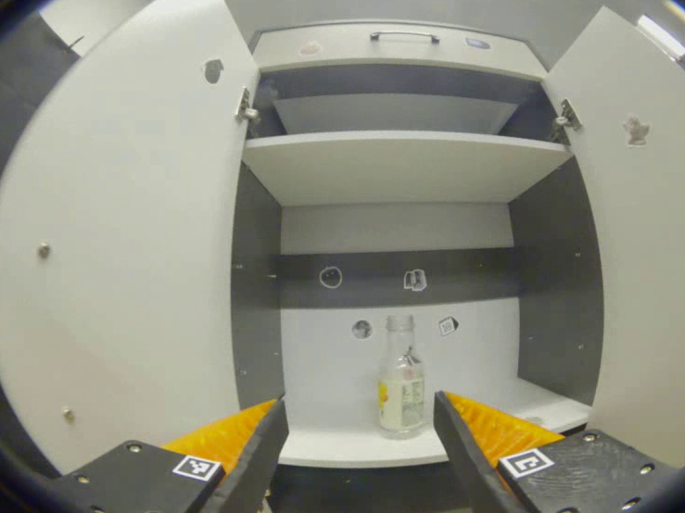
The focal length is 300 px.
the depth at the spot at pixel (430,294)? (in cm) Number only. 58.7
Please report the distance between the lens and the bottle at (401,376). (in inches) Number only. 13.9
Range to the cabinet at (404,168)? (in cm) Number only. 45.3
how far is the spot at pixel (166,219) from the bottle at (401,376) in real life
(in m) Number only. 0.336
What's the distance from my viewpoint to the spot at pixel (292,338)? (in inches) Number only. 22.8
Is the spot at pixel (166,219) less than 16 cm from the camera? No.
